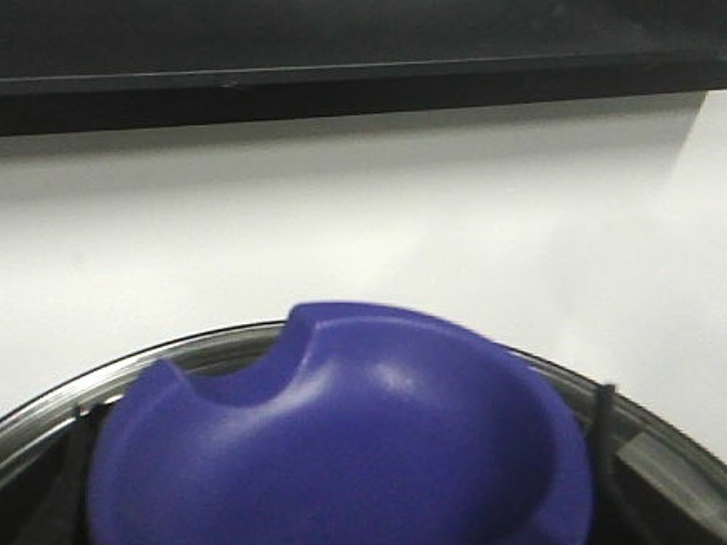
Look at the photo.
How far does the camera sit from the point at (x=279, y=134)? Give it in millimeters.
412

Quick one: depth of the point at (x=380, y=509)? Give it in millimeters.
94

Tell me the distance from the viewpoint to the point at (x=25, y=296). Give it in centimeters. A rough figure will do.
39

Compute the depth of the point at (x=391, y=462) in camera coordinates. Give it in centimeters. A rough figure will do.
10

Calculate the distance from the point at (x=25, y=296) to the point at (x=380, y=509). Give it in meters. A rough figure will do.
0.34

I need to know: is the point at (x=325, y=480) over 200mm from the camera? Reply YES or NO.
NO

